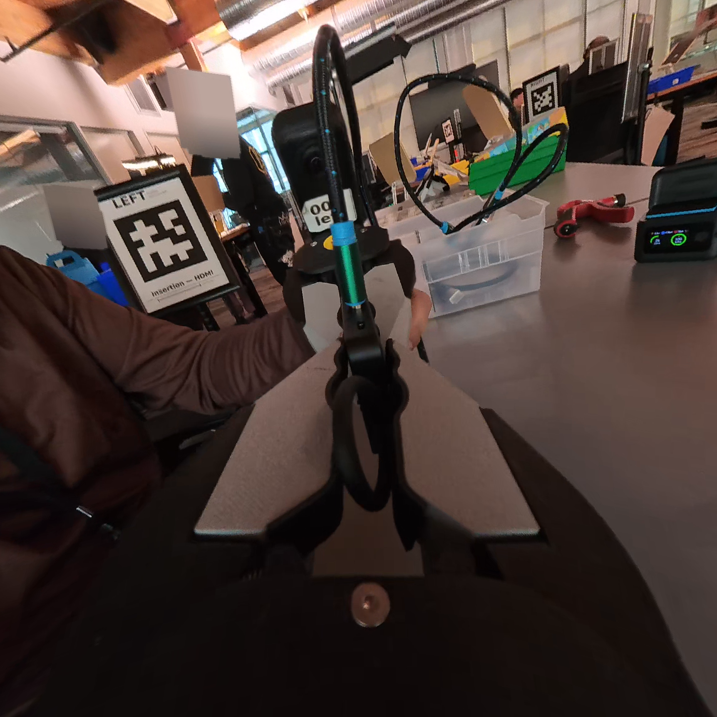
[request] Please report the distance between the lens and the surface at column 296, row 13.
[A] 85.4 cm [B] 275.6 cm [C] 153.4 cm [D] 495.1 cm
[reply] [D]
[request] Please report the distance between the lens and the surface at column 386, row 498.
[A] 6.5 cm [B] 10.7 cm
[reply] [B]
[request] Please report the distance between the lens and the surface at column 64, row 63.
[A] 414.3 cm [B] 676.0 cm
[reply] [A]
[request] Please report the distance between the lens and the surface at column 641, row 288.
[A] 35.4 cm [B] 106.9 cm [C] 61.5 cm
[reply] [A]
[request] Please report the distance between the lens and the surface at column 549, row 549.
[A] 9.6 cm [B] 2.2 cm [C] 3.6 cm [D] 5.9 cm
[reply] [D]
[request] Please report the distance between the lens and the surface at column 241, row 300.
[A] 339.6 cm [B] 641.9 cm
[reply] [A]
